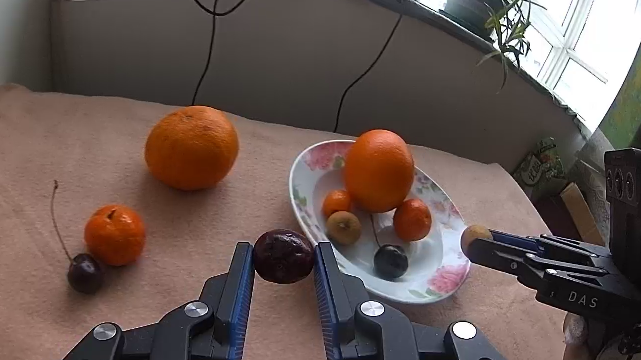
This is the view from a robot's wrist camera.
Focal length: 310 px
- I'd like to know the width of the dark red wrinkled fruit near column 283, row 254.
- 2.2 centimetres
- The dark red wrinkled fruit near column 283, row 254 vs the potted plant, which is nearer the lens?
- the dark red wrinkled fruit
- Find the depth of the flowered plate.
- 21.8 centimetres
